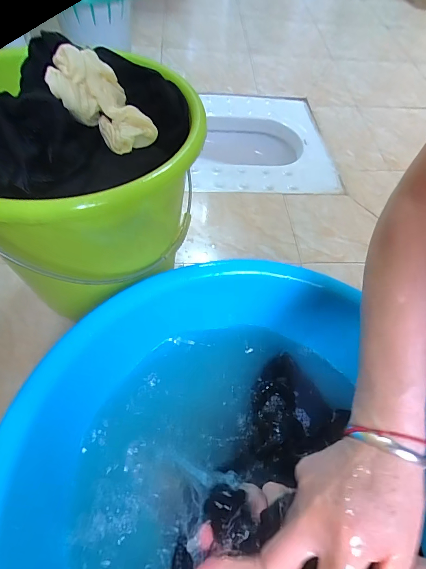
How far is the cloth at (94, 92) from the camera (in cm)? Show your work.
Endpoints: (56, 49), (148, 146)
Real size ≈ 13.2 cm
Apparent size = √((148 - 56)² + (146 - 49)²) = 134 px
Focal length ≈ 330 px
Distance from the camera = focal length × real size / apparent size = 330 × 13.2 / 134 = 32.5 cm
